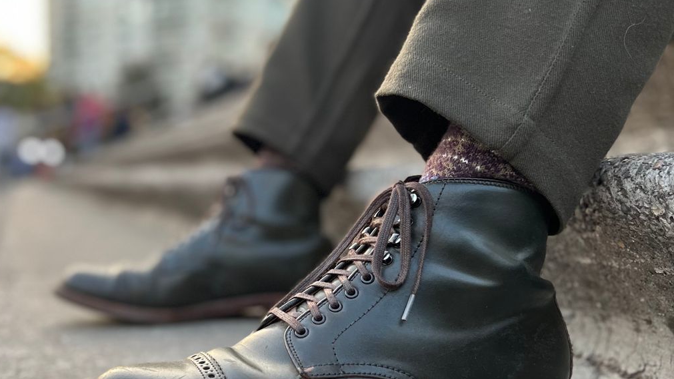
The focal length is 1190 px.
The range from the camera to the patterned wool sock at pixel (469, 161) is 753 mm.
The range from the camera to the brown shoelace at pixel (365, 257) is 737 mm.
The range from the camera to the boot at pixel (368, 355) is 714 mm.
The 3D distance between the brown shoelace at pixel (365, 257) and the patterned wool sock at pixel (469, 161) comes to 91 mm.
